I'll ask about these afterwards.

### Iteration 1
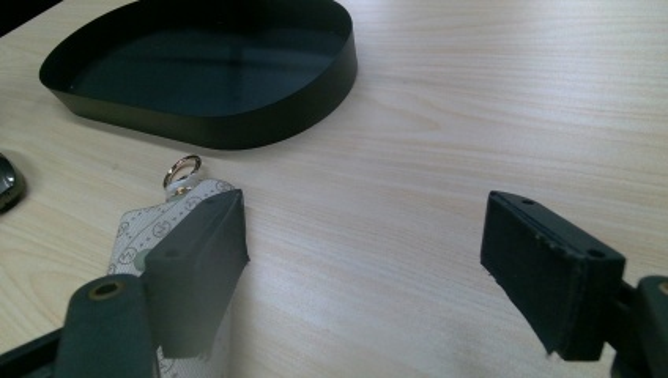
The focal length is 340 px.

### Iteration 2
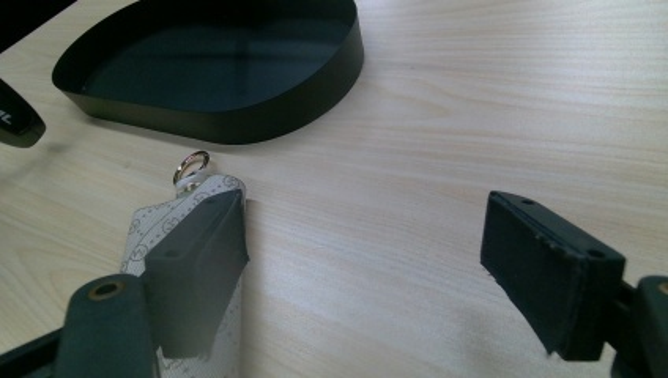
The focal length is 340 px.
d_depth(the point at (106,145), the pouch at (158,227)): 10 centimeters

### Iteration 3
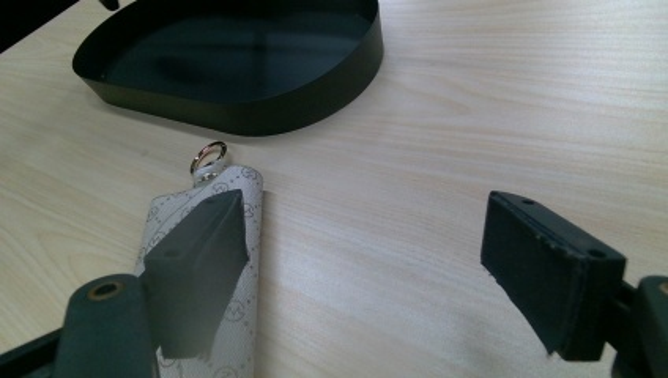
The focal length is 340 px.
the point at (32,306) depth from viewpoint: 19 centimeters
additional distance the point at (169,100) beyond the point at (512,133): 6 centimeters

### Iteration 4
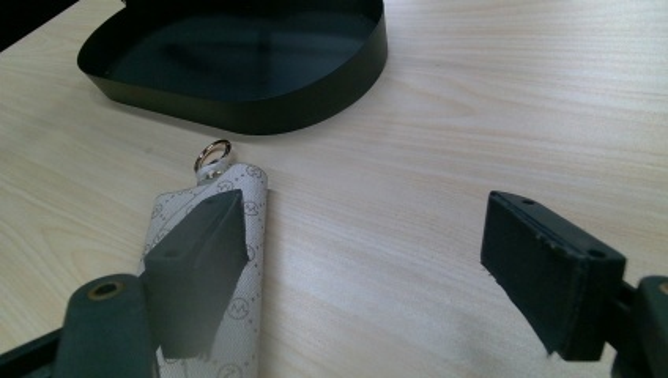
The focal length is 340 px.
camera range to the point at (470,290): 14 centimeters
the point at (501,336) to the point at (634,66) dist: 17 centimeters
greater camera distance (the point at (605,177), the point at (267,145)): The point at (267,145)
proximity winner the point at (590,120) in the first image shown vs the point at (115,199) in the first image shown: The point at (590,120) in the first image shown

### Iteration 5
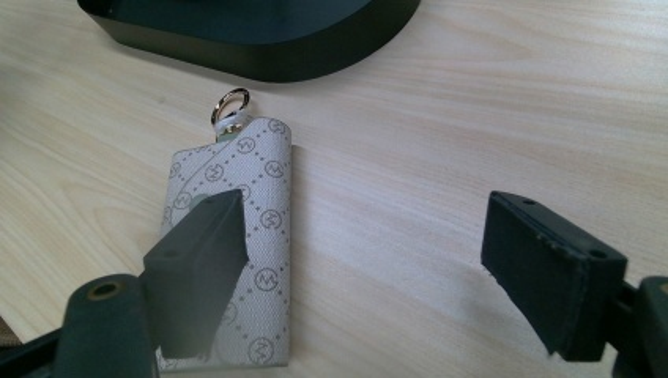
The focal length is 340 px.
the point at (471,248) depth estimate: 13 centimeters
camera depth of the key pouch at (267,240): 14 centimeters
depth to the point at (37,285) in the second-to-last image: 20 centimeters
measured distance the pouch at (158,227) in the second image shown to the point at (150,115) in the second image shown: 11 centimeters
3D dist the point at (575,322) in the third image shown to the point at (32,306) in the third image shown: 25 centimeters
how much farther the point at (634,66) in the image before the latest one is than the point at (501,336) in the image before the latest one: 6 centimeters
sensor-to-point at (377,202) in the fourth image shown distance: 18 centimeters
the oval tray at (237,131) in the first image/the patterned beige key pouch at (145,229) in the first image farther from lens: The oval tray
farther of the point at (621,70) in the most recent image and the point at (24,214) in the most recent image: The point at (24,214) in the most recent image
